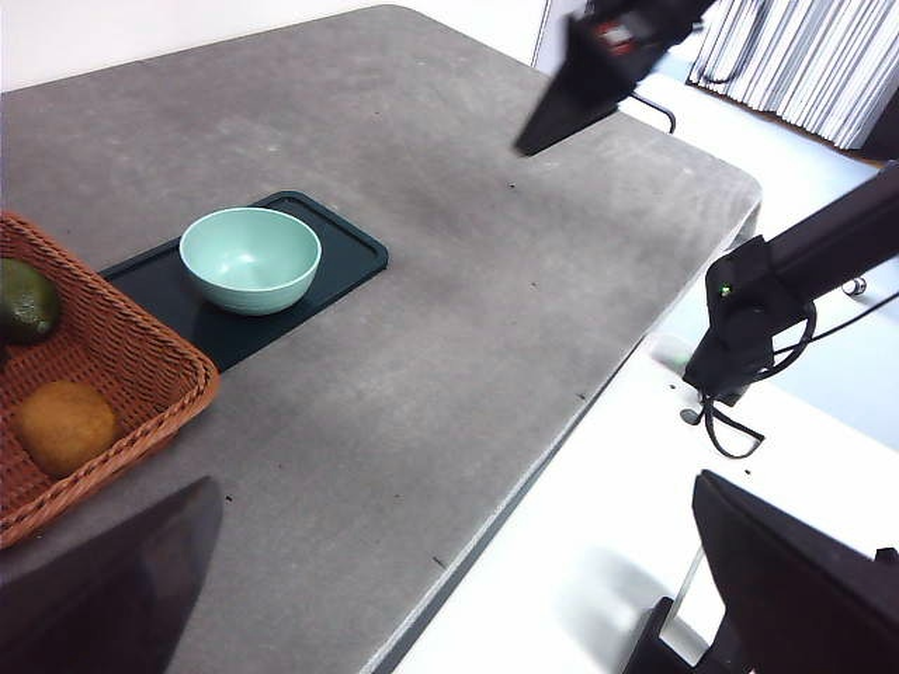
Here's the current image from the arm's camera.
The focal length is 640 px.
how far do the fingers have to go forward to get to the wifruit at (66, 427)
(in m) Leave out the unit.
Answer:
0.268
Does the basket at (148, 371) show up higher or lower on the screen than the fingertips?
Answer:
higher
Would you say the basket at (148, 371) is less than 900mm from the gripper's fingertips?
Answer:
yes
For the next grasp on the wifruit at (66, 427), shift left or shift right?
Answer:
left
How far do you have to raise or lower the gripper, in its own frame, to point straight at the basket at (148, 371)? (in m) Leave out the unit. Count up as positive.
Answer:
-0.125
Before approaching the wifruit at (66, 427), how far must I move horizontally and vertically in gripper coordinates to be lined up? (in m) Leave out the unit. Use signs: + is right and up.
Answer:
-0.259, -0.131
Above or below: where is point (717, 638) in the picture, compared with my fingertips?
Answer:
below
